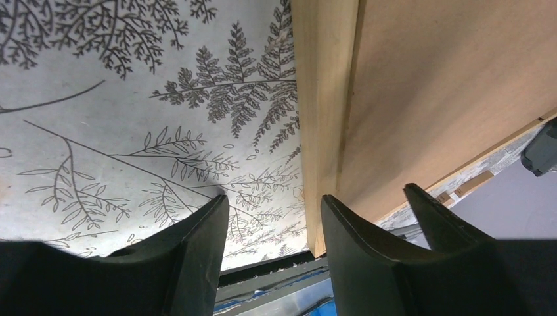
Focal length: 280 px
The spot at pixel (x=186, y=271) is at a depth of 0.076 m.
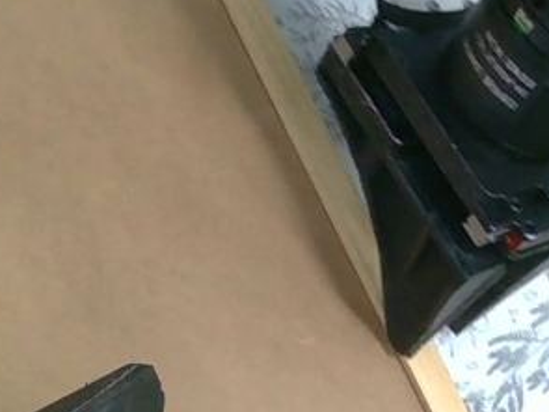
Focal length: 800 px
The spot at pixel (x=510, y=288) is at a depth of 0.310 m.
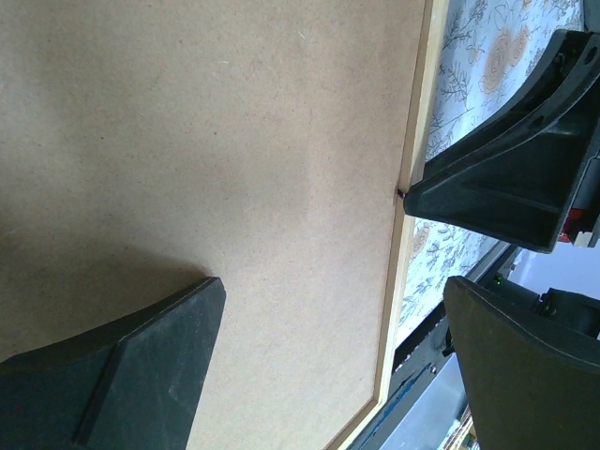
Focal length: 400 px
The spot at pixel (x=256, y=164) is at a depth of 0.146 m.
